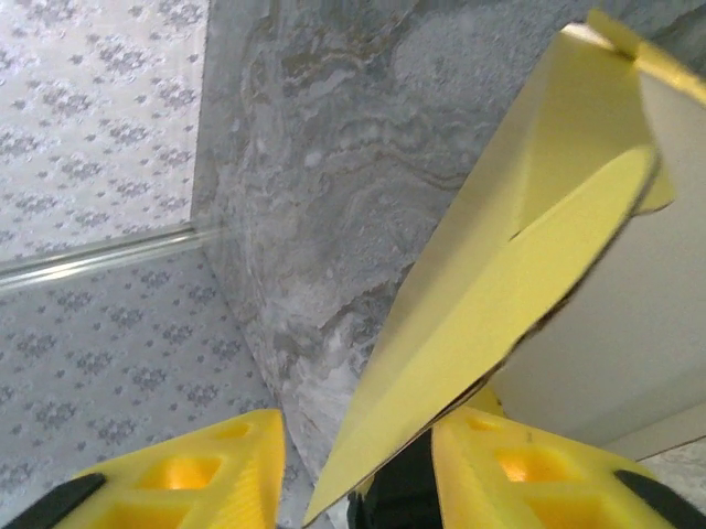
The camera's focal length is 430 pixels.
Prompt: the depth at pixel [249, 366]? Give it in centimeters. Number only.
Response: 75.5

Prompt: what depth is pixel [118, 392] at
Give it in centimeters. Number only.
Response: 66.4

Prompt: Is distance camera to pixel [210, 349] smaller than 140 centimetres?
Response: yep

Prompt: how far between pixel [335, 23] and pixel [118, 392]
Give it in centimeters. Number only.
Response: 62.0

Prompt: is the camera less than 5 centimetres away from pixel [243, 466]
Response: nope

